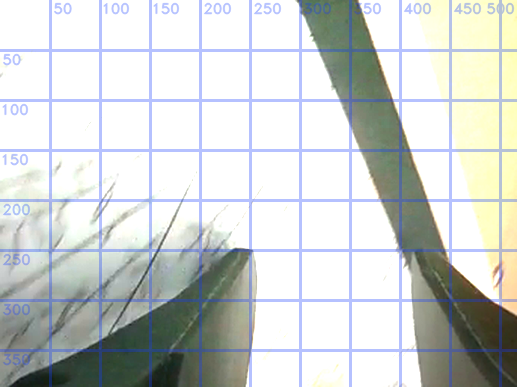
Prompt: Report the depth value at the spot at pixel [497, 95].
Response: Roughly 0.188 metres

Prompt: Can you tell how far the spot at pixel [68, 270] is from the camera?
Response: Roughly 0.127 metres

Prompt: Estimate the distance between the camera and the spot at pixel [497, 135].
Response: Roughly 0.192 metres

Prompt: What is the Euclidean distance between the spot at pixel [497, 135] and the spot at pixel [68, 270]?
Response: Roughly 0.131 metres

